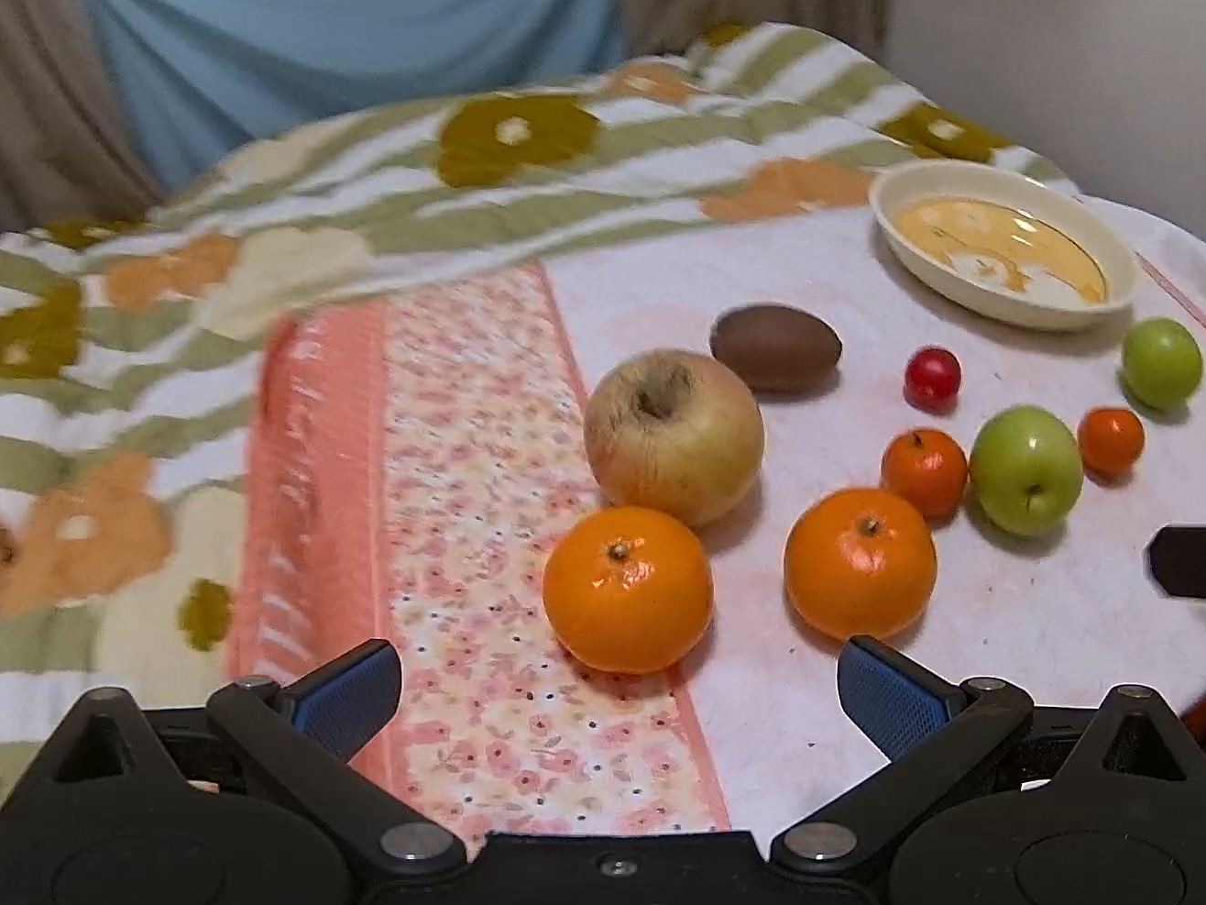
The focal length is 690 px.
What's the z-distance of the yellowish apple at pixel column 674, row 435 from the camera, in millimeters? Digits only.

252

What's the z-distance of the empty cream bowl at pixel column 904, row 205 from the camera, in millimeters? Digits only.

437

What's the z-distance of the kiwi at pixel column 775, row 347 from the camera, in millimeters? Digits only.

320

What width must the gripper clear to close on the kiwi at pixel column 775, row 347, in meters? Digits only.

0.048

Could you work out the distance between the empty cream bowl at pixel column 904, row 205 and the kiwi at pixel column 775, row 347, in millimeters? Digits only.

224

